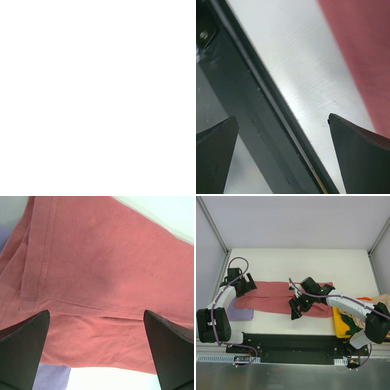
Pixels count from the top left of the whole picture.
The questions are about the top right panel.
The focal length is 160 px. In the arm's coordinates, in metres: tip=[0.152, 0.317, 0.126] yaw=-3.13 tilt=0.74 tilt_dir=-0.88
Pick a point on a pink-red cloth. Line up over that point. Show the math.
Pink-red cloth: pixel (381, 60)
Going straight down, the gripper lands at: (320, 87)
Gap right in the image ≈ 0.077 m
Gap up in the image ≈ 0.045 m
Image right, in the arm's axes = (cos(yaw), sin(yaw)) = (cos(-3.13), sin(-3.13)) = (-1.000, -0.012)
Image up, in the arm's axes = (-sin(yaw), cos(yaw)) = (0.012, -1.000)
Move = gap right * image right + gap up * image up = 0.077 * (-1.000, -0.012) + 0.045 * (0.012, -1.000) = (-0.076, -0.046) m
New position = tip + move = (0.152, 0.317) + (-0.076, -0.046) = (0.076, 0.271) m
Distance to move = sqrt((-0.076)^2 + (-0.046)^2) = 0.089 m
Lined up before moving (within 0.02 m)? 0.089 >= 0.02, so no
